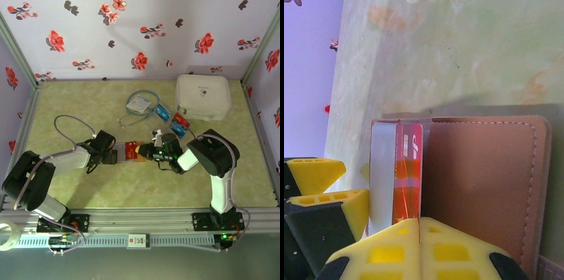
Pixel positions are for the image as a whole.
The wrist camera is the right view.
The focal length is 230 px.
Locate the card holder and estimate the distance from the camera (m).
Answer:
(483,181), 0.087 m

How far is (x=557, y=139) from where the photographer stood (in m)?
0.069

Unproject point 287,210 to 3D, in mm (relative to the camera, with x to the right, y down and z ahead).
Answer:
(-89, 46, 143)

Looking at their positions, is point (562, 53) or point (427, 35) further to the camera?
point (427, 35)

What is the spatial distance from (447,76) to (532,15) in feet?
0.164

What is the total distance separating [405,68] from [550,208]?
0.138 meters

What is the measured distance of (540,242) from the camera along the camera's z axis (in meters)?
0.070

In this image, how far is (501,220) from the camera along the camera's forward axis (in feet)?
0.260

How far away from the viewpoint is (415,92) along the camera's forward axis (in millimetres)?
155

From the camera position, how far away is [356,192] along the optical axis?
0.567 feet

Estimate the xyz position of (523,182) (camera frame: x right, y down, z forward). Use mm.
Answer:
(32, 14, 73)

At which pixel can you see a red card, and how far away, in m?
(408, 175), 0.113 m

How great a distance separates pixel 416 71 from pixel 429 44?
20 millimetres

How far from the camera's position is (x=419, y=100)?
0.484 feet

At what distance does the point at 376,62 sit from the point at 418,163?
175 mm

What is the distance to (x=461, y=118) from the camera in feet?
0.326

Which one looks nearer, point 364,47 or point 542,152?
point 542,152

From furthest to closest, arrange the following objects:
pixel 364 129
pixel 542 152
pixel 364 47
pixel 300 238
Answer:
pixel 364 47
pixel 364 129
pixel 300 238
pixel 542 152

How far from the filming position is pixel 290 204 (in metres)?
0.150
